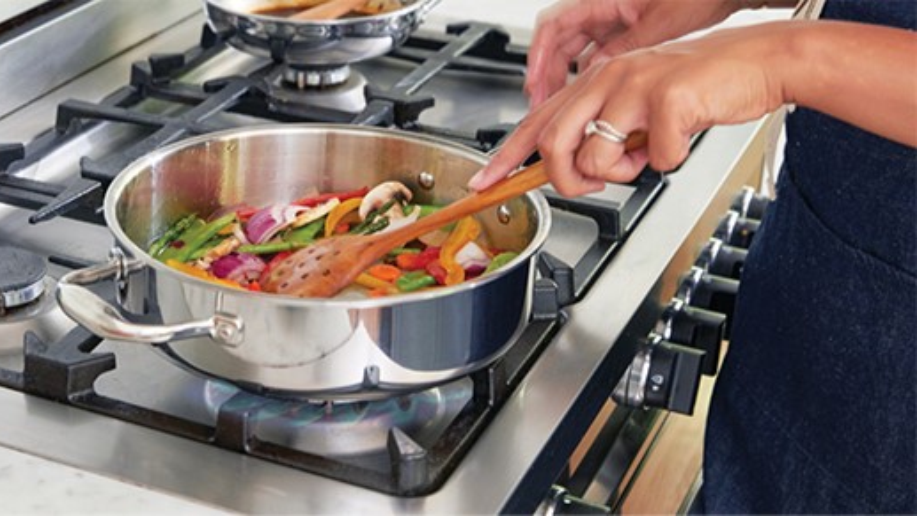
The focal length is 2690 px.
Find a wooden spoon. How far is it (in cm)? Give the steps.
Pixel: (369, 250)
Endpoints: (263, 289), (642, 133)
Size in the image = √((642 − 263)² + (289 − 133)²) = 410 px
Actual size ≈ 25.6 cm
Depth = focal length × actual size / size in the image = 2690 × 25.6 / 410 = 168.0 cm
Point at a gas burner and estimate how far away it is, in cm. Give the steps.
Pixel: (341, 417)
Endpoints: (206, 399), (451, 417)
Size in the image = √((451 − 206)² + (417 − 399)²) = 246 px
Actual size ≈ 15.2 cm
Depth = focal length × actual size / size in the image = 2690 × 15.2 / 246 = 166.2 cm
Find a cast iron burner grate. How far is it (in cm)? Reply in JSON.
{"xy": [82, 201], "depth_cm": 190.3}
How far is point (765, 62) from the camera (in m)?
1.61
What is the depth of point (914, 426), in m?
1.80
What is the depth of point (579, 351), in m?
1.73
